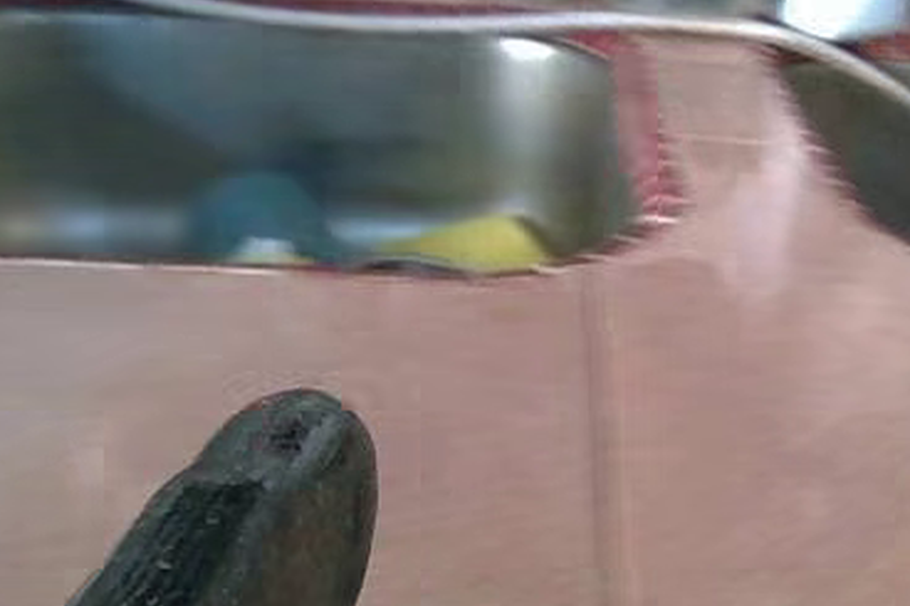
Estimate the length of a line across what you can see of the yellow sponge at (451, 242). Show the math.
True size ≈ 10.1 cm
Edges: (384, 242), (542, 242)
Apparent size = 542 - 384 = 158 px
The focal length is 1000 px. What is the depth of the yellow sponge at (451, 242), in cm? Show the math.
Distance from the camera = focal length · true size / apparent size = 1000 · 10.1 / 158 = 63.9 cm
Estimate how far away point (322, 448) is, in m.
0.090
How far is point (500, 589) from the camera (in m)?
0.204
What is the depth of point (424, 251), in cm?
61.3
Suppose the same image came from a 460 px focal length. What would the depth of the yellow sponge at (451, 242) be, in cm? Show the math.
Distance from the camera = focal length · true size / apparent size = 460 · 10.1 / 158 = 29.4 cm
